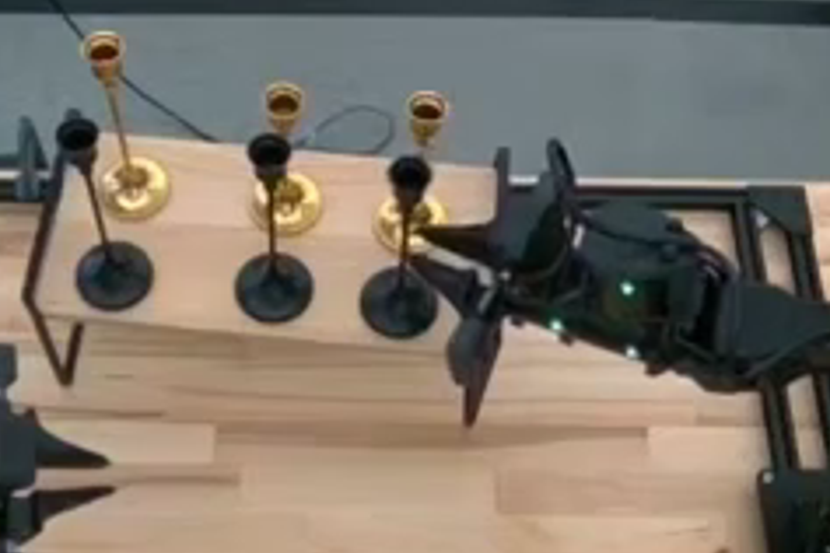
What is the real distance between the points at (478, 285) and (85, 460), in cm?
32.3
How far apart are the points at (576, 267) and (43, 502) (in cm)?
42.0
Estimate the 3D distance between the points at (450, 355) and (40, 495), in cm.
30.8
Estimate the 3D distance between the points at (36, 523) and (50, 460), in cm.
6.6
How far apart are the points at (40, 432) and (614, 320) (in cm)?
41.7
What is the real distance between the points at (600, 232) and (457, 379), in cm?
16.7
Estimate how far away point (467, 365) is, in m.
0.824
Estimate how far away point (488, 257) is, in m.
0.905
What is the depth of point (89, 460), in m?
0.804
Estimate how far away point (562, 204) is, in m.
0.867
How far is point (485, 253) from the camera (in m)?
0.903
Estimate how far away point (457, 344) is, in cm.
82.0
